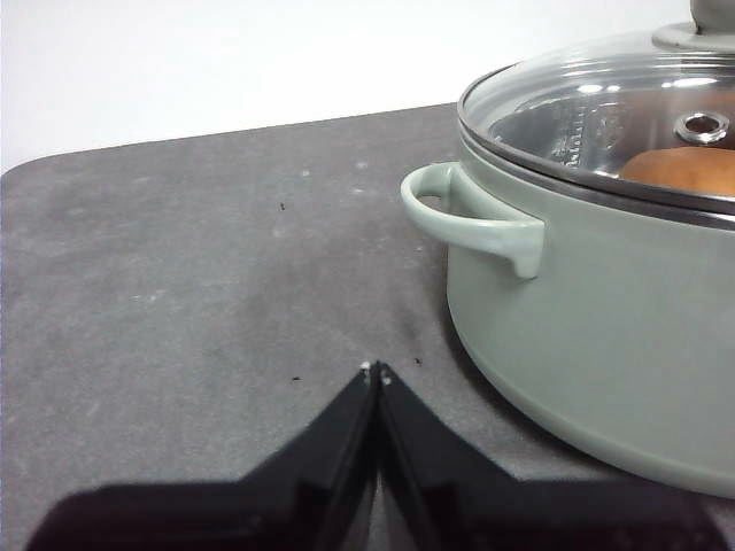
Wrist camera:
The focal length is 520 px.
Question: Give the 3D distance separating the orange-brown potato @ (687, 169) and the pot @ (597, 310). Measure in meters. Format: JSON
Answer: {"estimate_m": 0.135}

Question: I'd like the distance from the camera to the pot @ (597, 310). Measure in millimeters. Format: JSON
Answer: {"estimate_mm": 189}

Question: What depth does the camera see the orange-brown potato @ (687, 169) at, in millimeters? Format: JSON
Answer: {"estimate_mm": 272}

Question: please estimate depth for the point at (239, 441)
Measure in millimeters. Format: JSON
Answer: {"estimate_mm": 274}

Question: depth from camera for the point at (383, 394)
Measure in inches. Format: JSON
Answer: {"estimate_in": 4.3}

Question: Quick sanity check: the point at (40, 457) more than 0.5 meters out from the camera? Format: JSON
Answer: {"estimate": false}

